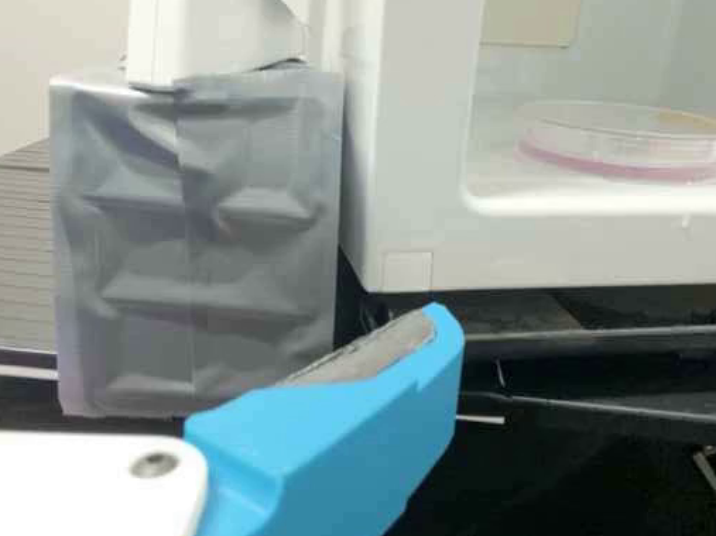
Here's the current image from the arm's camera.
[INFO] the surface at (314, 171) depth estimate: 202 mm.
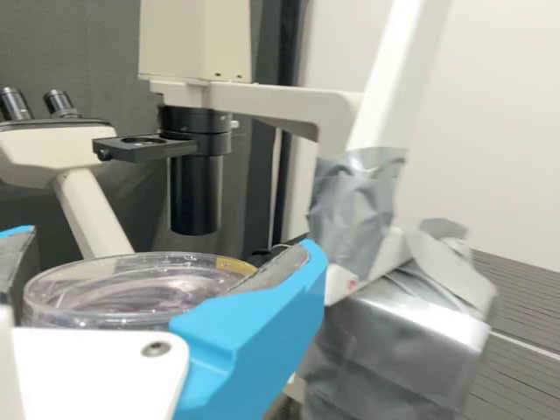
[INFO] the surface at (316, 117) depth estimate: 228 mm.
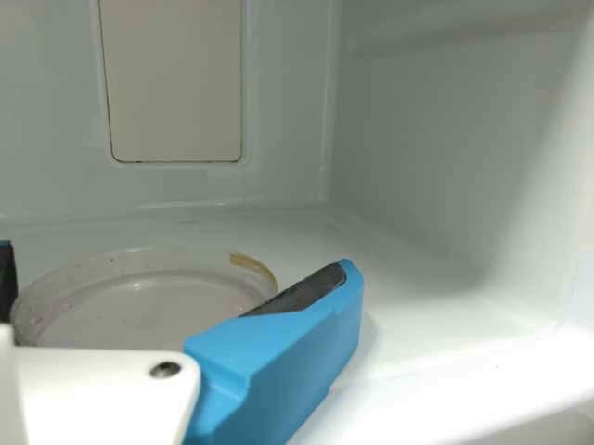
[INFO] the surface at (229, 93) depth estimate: 318 mm.
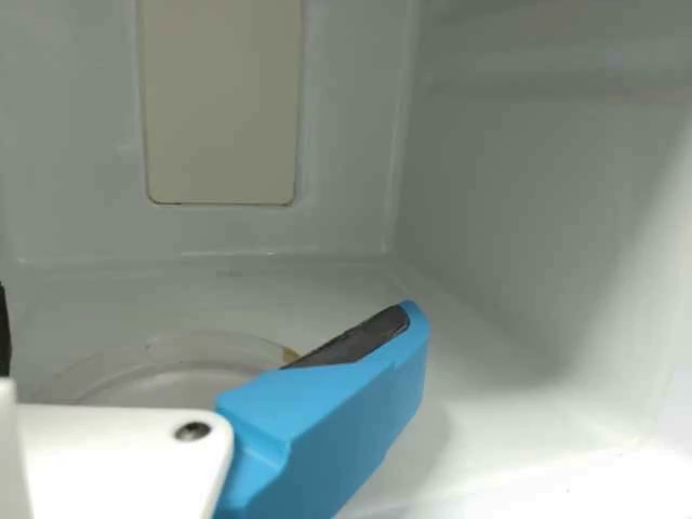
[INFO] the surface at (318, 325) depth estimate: 272 mm.
